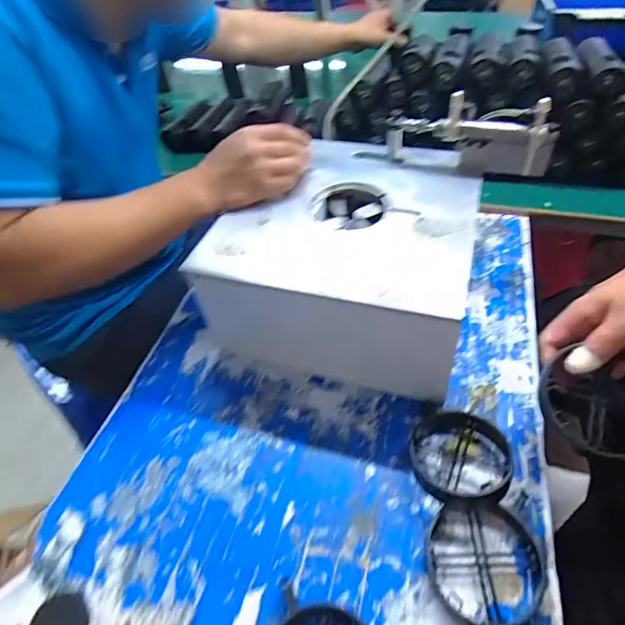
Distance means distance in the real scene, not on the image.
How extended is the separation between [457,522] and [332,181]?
41.5 cm

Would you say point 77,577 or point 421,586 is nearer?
point 421,586

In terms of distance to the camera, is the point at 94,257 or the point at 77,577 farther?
the point at 94,257

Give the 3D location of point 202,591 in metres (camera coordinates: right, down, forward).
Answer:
(-0.099, 0.253, 0.423)

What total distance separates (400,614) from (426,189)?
444 millimetres

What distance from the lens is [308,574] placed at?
0.422 metres

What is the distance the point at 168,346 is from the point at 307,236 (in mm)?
258

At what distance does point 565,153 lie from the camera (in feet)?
2.231

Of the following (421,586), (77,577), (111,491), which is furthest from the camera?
(111,491)

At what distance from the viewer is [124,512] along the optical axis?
0.477 meters

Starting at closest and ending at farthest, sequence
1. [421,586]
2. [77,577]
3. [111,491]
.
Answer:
[421,586], [77,577], [111,491]

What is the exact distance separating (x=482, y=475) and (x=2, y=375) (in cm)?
143.0

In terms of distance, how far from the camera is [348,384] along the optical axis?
0.543 meters

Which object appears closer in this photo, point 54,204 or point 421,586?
point 421,586

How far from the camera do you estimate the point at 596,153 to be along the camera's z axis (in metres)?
0.674

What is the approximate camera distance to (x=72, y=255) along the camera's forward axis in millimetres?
481

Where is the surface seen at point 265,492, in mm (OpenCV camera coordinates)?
(-48, 188, 476)

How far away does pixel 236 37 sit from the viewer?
77.2 centimetres

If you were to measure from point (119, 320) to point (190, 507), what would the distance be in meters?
0.351

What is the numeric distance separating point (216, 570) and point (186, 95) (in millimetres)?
1207

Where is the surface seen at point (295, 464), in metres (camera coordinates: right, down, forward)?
(-0.017, 0.164, 0.489)

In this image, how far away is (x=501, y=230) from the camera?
696mm

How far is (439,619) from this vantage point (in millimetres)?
387
